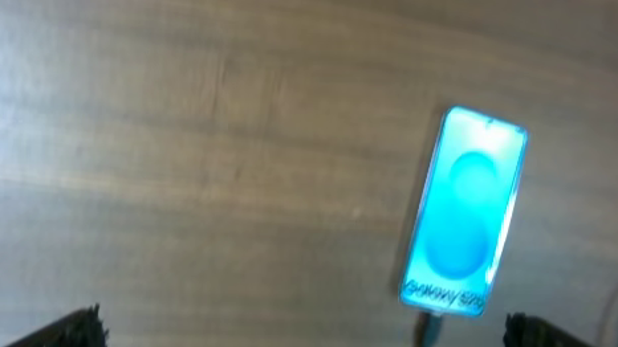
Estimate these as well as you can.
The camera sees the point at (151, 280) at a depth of 27 centimetres.
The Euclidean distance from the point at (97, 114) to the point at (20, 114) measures 4 centimetres.
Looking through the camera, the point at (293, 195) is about 29 centimetres away.
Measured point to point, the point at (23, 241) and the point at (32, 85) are 9 centimetres apart.
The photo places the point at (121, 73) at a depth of 27 centimetres.
